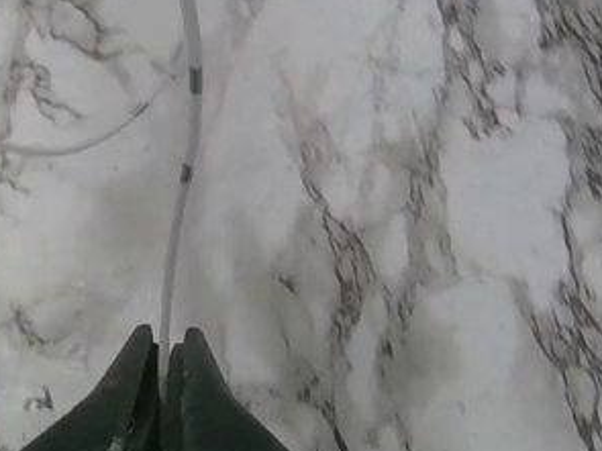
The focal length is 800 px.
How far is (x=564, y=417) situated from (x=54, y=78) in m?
0.200

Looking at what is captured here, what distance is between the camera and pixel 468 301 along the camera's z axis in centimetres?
25.6

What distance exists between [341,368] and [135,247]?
0.250ft

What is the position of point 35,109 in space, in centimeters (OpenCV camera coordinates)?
(-9.3, -4.1, 27.3)

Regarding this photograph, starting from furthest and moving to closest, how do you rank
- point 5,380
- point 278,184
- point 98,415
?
point 278,184 → point 5,380 → point 98,415

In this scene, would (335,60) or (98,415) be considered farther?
(335,60)

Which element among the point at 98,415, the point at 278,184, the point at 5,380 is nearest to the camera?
the point at 98,415

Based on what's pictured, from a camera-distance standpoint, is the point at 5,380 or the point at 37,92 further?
the point at 37,92

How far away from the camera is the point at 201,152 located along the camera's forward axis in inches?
10.60

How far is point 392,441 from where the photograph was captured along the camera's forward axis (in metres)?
0.241

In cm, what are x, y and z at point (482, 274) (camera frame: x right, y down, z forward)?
(5.6, 1.5, 25.8)

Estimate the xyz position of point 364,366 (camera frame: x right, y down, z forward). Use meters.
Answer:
(0.019, 0.043, 0.248)

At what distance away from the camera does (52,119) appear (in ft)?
0.891

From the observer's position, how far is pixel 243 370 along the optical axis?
246mm

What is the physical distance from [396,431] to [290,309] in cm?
4.9

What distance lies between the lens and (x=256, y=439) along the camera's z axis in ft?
0.301

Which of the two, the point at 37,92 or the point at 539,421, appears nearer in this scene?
the point at 539,421

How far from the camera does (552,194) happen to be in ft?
0.879

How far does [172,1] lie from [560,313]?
16.9 cm

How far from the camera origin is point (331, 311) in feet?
0.830

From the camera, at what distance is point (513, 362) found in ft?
0.819

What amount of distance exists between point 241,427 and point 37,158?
0.644 ft

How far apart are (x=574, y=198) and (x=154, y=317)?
0.459 ft
